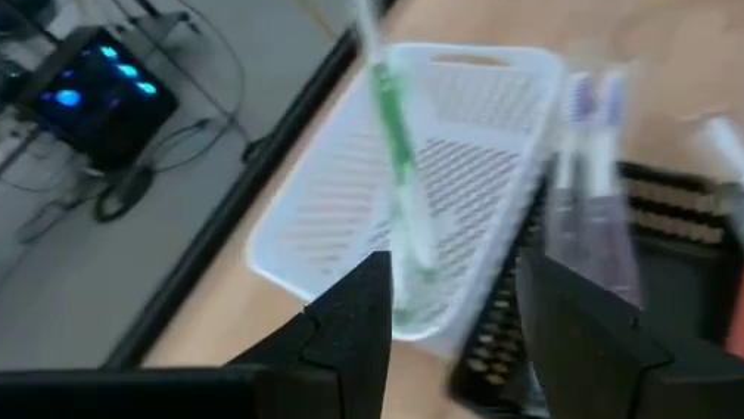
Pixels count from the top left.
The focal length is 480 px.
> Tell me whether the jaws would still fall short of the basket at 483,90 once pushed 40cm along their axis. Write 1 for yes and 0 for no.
0
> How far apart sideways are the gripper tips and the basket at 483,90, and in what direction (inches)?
1.7in to the right.
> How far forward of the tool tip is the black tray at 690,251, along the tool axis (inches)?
5.8in or so.
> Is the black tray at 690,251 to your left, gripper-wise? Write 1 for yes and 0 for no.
0
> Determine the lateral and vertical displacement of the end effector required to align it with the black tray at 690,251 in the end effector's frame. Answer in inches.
You'd move 6.0in to the right and 2.9in down.
